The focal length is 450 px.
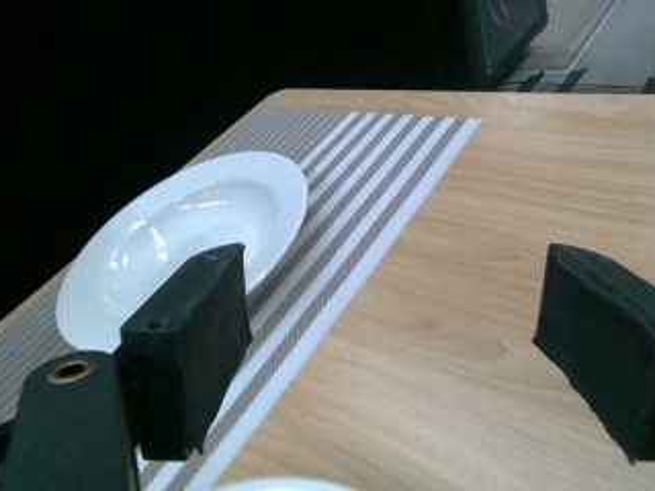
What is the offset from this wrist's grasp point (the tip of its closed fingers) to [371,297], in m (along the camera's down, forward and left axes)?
(0.025, 0.172, -0.012)

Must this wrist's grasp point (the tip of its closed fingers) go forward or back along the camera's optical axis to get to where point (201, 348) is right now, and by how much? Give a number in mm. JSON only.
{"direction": "back", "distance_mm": 35}

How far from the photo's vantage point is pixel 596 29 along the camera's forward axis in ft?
5.504

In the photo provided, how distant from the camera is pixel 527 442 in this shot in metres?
0.191

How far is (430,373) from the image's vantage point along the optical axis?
0.231 meters

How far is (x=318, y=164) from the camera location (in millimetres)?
420

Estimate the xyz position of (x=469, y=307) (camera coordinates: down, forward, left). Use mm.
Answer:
(36, 250, -82)

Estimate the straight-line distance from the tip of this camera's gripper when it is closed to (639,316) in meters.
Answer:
0.056

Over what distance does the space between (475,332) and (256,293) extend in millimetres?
159

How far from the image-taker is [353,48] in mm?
1326

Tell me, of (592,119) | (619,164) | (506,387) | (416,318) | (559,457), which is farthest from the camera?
(592,119)

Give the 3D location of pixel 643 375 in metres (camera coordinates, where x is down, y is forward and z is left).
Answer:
(0.020, 0.064, -0.048)

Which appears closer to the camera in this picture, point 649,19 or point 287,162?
point 287,162

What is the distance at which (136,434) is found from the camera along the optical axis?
0.224 ft

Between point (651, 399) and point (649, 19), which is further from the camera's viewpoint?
point (649, 19)

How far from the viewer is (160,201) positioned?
1.353 ft

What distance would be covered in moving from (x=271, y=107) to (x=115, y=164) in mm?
629

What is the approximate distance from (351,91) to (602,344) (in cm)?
47.6

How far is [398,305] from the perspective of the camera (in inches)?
10.67

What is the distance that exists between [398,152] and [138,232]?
239 mm

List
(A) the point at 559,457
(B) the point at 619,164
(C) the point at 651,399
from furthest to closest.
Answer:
(B) the point at 619,164
(A) the point at 559,457
(C) the point at 651,399

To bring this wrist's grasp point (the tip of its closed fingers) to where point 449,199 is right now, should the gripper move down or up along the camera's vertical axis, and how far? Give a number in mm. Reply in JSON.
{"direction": "up", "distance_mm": 42}

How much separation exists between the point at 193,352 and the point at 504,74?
187.9cm

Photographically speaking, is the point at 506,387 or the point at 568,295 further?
the point at 506,387

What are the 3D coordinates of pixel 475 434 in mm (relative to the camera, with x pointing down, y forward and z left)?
(88, 202, -69)

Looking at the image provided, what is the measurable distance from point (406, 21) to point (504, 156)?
1.114m

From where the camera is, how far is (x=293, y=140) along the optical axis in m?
0.474
